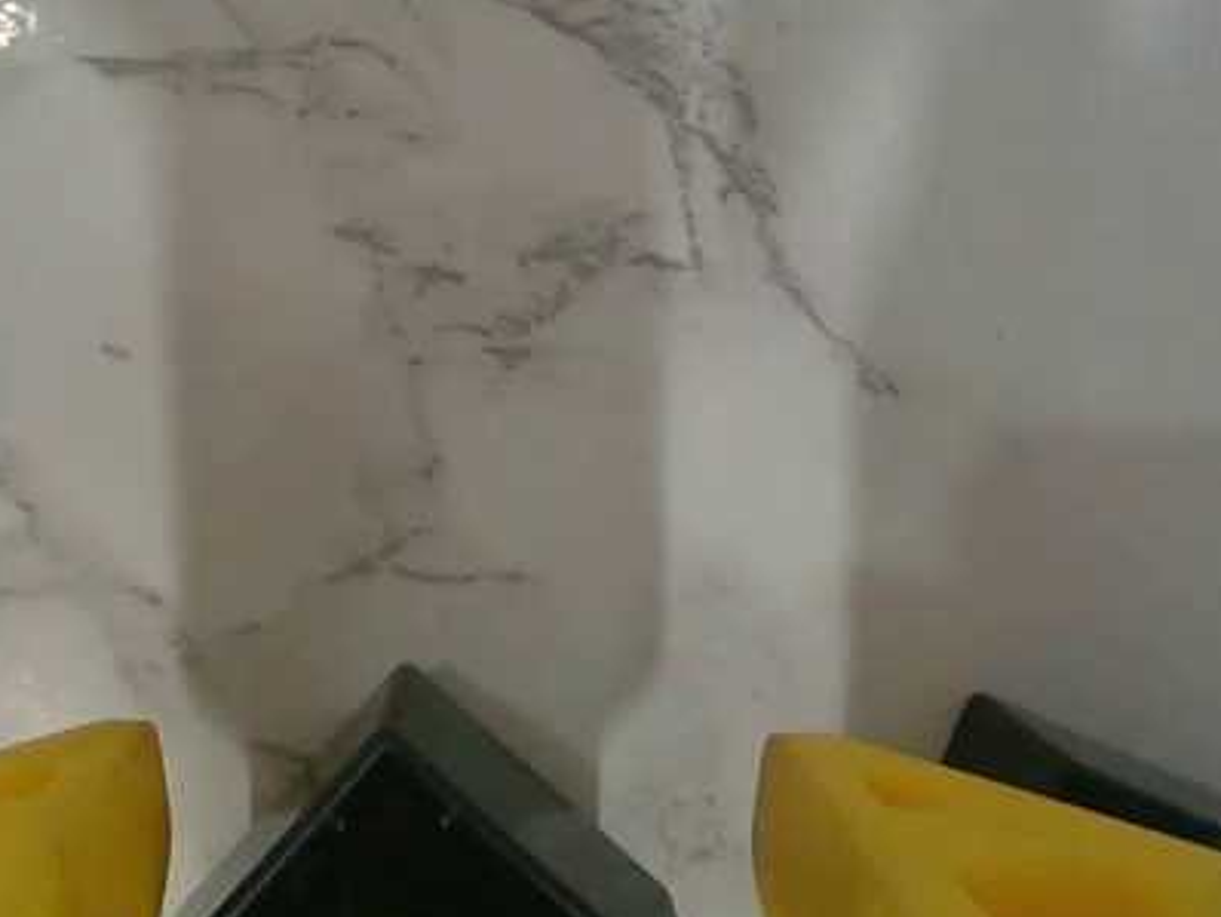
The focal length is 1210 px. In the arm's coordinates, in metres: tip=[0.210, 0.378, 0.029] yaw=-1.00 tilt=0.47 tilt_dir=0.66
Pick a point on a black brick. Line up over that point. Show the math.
Black brick: pixel (412, 884)
Spot straight below the gripper: (464, 792)
Gap right in the image ~ -0.004 m
Gap up in the image ~ -0.005 m
Image right, in the arm's axes = (cos(yaw), sin(yaw)) = (cos(-1.00), sin(-1.00)) = (0.540, -0.841)
Image up, in the arm's axes = (-sin(yaw), cos(yaw)) = (0.841, 0.540)
Move = gap right * image right + gap up * image up = -0.004 * (0.540, -0.841) + (-0.005) * (0.841, 0.540) = (-0.006, 0.001) m
Goal = tip + move = (0.210, 0.378) + (-0.006, 0.001) = (0.204, 0.379) m
Distance to move = sqrt((-0.006)**2 + 0.001**2) = 0.006 m
Lined up to begin with (within 0.02 m)? 0.006 < 0.02, so yes
